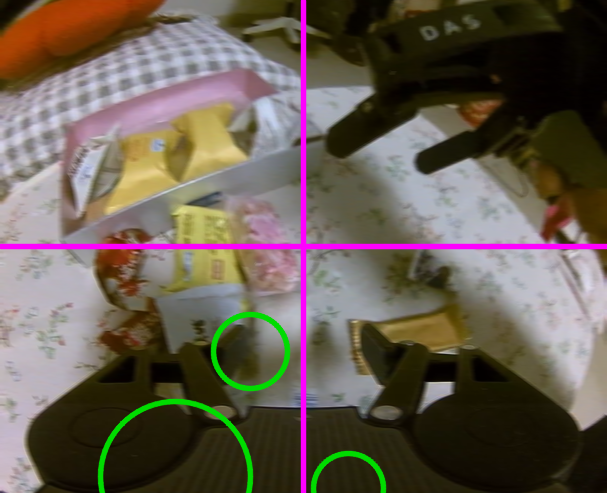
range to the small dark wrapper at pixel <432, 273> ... 23 cm
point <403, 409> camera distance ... 6 cm
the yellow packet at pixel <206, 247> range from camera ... 19 cm
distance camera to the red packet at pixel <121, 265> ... 17 cm
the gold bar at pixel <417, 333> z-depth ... 20 cm
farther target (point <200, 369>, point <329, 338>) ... point <329, 338>
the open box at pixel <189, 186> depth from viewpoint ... 20 cm
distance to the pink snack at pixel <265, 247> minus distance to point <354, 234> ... -7 cm
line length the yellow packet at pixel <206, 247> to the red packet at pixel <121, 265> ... 7 cm
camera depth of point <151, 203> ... 19 cm
